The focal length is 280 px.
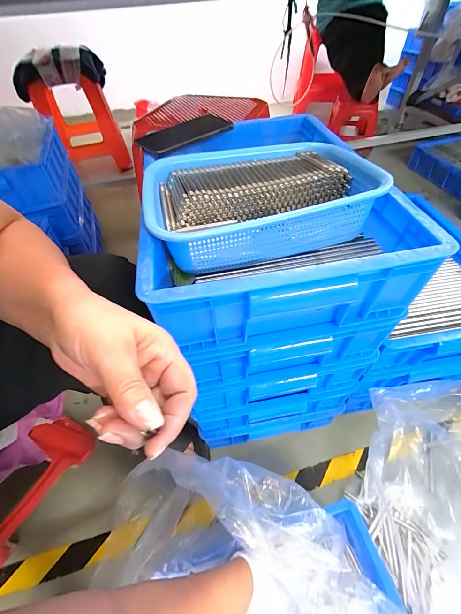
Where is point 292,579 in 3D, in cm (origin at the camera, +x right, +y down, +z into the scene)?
(6.0, 26.1, 27.3)

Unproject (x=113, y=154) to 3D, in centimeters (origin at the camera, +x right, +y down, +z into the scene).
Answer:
(-59.4, -77.5, 137.8)

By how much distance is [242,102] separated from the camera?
0.71 metres

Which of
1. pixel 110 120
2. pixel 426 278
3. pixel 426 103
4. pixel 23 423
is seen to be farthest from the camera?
pixel 426 103

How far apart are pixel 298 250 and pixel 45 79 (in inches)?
55.52

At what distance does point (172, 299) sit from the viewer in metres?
0.24

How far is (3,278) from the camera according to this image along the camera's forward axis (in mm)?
253

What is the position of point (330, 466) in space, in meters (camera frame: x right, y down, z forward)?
(0.214, 0.340, 0.602)

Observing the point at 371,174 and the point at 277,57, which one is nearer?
the point at 371,174

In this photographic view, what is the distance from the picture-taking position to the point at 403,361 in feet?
1.65

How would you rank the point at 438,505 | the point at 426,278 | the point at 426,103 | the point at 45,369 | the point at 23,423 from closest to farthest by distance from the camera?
the point at 426,278 < the point at 45,369 < the point at 23,423 < the point at 438,505 < the point at 426,103

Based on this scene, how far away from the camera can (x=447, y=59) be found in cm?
163.5

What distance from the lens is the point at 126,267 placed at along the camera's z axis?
355 mm

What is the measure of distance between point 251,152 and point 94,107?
46.26 inches

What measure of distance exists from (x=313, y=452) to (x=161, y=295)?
55.7cm

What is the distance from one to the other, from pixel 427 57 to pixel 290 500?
8.368ft

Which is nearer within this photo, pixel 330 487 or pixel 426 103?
pixel 330 487

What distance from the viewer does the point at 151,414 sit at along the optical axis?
0.565 feet

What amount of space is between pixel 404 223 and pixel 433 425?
0.50 meters

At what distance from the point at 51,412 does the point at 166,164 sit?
1.518ft

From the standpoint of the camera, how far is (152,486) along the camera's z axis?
557 millimetres

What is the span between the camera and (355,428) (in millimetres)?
643

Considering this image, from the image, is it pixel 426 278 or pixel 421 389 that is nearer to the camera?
pixel 426 278
